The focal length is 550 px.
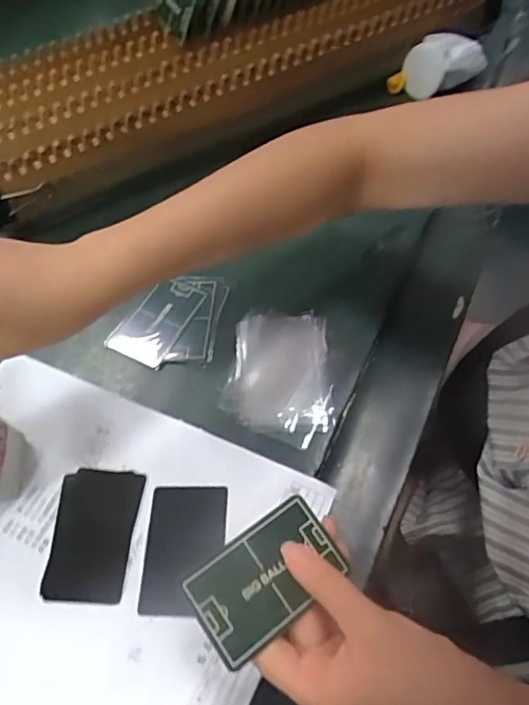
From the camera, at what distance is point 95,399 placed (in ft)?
1.433

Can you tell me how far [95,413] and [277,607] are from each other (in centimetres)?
21.5

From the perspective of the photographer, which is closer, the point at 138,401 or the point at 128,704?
the point at 128,704

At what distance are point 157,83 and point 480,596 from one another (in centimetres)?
56.8

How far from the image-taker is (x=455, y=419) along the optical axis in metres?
0.543

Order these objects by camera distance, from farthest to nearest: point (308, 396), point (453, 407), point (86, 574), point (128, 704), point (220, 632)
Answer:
point (453, 407) > point (308, 396) > point (86, 574) > point (128, 704) > point (220, 632)

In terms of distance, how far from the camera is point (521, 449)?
39.1cm

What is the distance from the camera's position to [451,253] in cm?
49.4

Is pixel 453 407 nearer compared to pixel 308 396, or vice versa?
pixel 308 396

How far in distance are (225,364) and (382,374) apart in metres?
0.126

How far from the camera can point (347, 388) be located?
430 millimetres

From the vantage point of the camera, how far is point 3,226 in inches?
20.18

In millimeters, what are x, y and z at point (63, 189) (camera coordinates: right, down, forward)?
(-190, -154, 518)

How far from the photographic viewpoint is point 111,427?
42.5 centimetres

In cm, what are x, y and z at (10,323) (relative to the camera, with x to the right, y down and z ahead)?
(-13.9, -1.6, 30.1)

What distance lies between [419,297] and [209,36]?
372mm

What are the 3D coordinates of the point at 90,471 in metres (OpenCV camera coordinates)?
(-0.129, 0.088, 0.406)

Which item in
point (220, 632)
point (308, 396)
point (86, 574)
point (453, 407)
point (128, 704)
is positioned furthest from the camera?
point (453, 407)

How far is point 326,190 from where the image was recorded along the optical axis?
14.75 inches

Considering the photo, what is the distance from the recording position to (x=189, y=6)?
1.818 feet

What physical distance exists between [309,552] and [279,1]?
0.572 meters

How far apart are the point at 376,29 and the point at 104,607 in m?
0.578

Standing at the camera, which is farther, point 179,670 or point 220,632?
point 179,670
